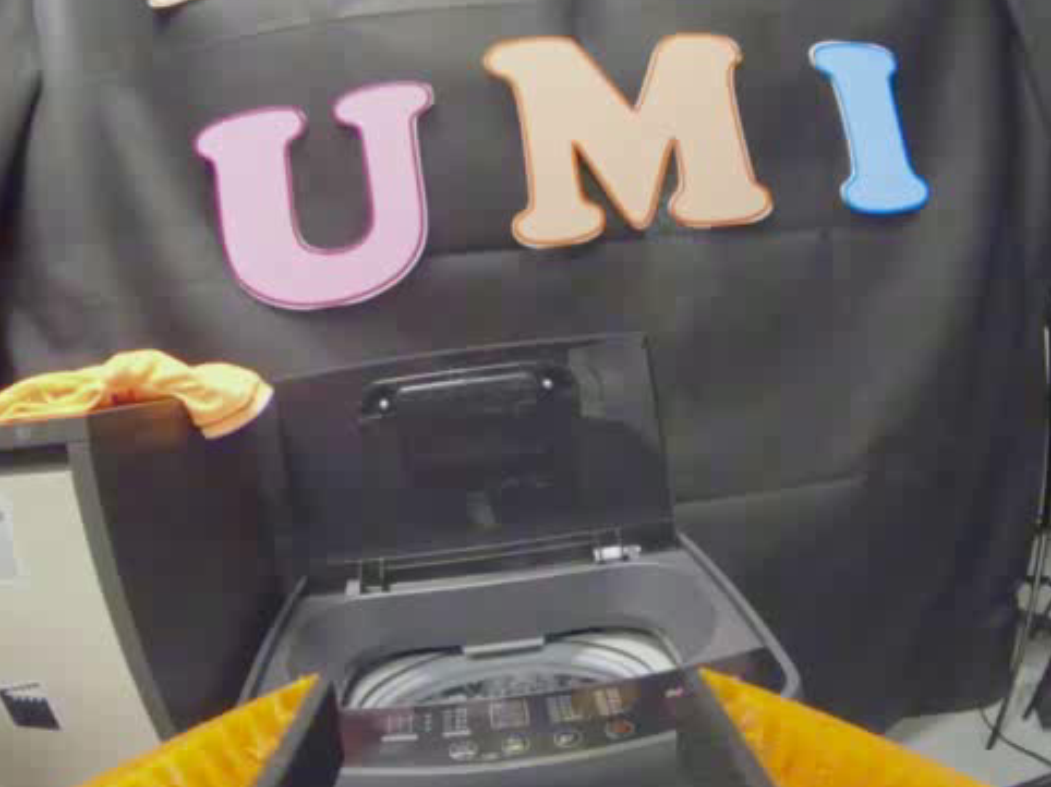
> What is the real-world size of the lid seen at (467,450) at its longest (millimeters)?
347 mm
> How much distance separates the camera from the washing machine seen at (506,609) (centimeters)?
62.8 cm
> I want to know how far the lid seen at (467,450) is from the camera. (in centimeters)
64.9 cm
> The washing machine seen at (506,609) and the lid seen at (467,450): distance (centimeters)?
17.3 cm
